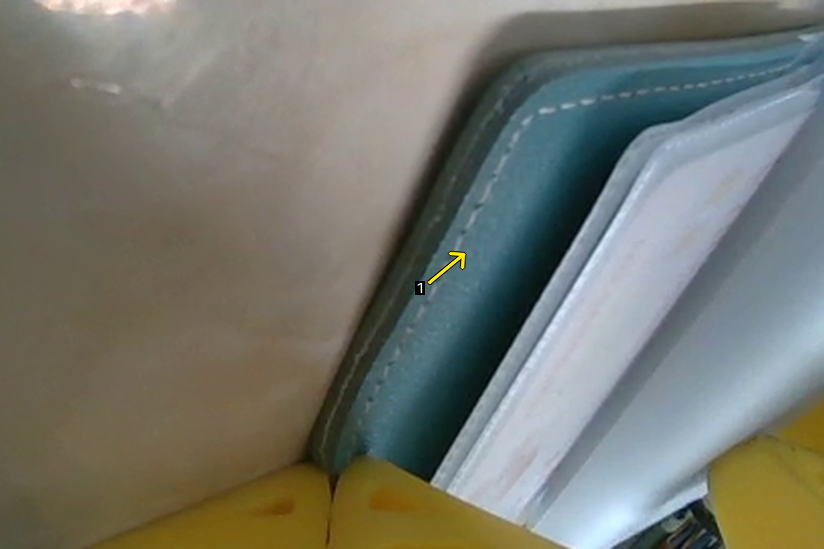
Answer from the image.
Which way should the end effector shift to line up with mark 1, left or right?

right

